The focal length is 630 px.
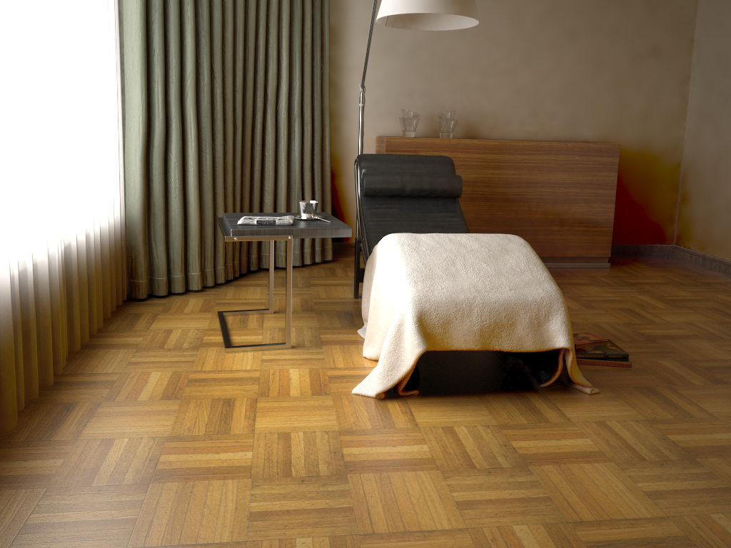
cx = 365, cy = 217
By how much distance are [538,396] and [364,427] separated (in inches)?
27.2

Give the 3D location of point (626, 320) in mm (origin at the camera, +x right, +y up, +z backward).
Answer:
(1351, -536, -3265)

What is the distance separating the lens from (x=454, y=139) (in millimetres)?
4266

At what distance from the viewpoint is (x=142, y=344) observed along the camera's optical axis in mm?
2695

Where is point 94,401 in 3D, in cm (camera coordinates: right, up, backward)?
(-92, -62, -214)

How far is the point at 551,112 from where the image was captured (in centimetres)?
479

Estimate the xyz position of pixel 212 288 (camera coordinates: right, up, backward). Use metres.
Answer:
(-0.89, -0.41, -3.66)

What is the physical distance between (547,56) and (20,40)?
12.3ft

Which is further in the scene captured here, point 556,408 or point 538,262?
point 538,262

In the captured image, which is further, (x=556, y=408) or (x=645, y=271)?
(x=645, y=271)

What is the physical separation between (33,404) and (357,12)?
131 inches

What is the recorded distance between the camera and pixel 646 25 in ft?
15.7

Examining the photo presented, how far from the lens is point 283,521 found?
1.52 metres

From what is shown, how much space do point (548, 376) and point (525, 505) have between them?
807 millimetres

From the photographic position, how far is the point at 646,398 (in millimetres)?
2297

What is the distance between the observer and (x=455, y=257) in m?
2.45

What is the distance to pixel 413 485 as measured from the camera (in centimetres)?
169

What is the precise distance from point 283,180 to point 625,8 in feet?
9.51

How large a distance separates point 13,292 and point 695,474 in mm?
2069

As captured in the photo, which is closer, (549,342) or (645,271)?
(549,342)

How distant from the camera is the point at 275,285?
3.77 m

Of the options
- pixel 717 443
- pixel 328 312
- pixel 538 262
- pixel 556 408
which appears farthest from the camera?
pixel 328 312

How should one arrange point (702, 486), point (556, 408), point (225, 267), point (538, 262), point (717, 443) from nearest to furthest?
point (702, 486) < point (717, 443) < point (556, 408) < point (538, 262) < point (225, 267)
